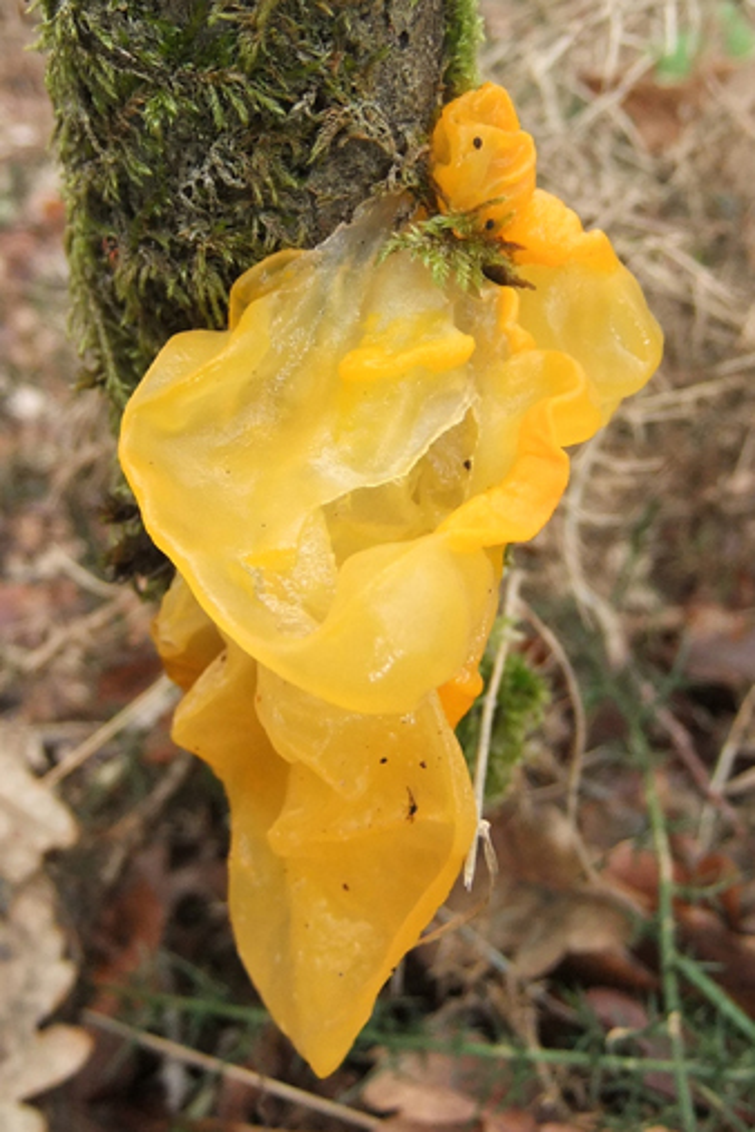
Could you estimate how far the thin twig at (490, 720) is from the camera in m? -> Approximately 0.107m.
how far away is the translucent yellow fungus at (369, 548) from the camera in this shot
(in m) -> Approximately 0.092m.
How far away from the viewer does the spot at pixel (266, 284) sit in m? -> Approximately 0.095m.
